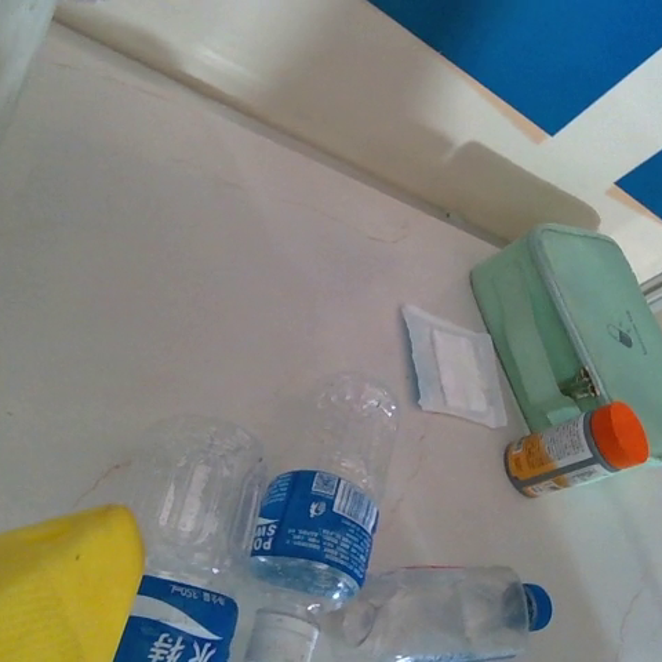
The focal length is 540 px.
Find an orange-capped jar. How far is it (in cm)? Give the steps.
Location: (602, 442)
Endpoints: (507, 475), (643, 427)
Span in pixels = √((643 - 507)² + (475 - 427)²) = 144 px
Physical span ≈ 11.8 cm
Depth = focal length × physical span / span in pixels = 540 × 11.8 / 144 = 44.2 cm
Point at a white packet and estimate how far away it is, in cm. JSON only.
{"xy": [454, 359], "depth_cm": 48.9}
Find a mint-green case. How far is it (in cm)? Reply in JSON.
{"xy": [564, 309], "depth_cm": 49.1}
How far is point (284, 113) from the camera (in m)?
0.498
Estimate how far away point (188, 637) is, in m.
0.205
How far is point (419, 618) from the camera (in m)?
0.291
